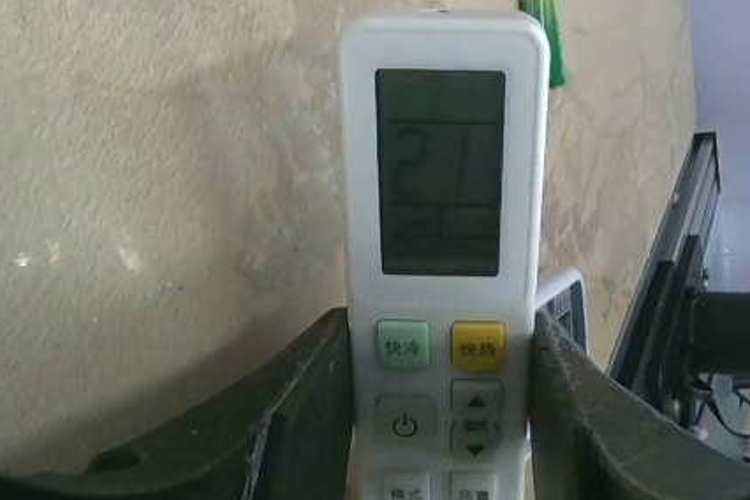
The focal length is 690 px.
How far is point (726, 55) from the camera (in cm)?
69.8
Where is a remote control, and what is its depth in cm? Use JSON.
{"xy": [441, 141], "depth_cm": 11.6}
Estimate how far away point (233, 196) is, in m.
0.136
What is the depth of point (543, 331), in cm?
12.8
